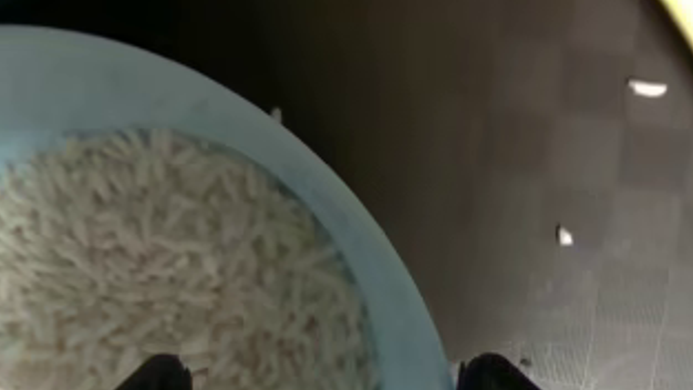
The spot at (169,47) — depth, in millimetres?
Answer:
131 mm
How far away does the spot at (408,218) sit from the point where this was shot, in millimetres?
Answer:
133 mm
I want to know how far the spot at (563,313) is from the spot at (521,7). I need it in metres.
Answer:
0.06 m
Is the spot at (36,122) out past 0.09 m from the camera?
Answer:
yes
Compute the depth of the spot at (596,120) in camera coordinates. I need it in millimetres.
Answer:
129 mm
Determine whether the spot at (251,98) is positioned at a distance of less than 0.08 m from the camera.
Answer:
no
